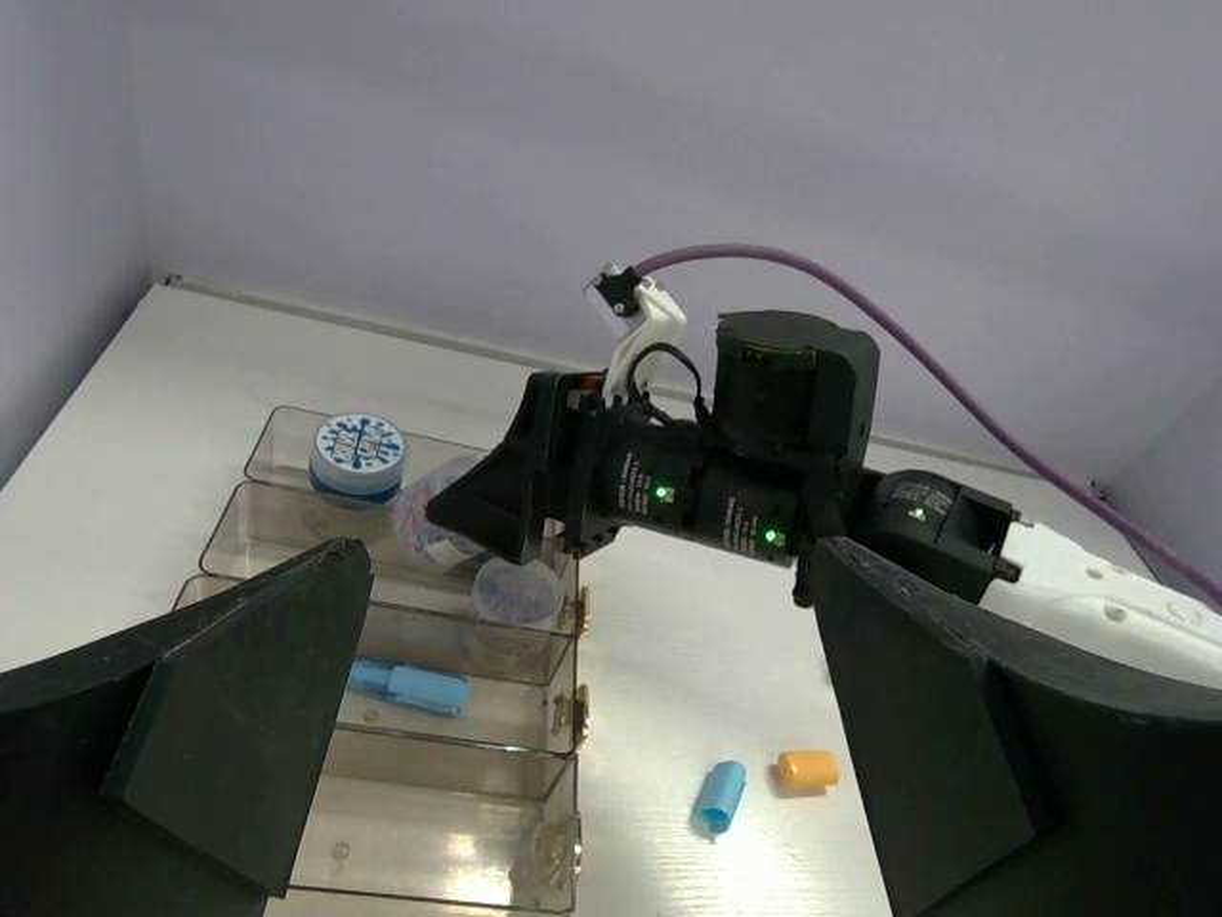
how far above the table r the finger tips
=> 33.1 cm.
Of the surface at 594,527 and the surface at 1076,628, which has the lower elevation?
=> The surface at 594,527.
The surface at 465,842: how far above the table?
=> 0.0 cm.
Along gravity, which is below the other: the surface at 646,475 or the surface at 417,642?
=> The surface at 417,642.
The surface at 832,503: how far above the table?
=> 24.4 cm.
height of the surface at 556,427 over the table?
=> 20.8 cm.
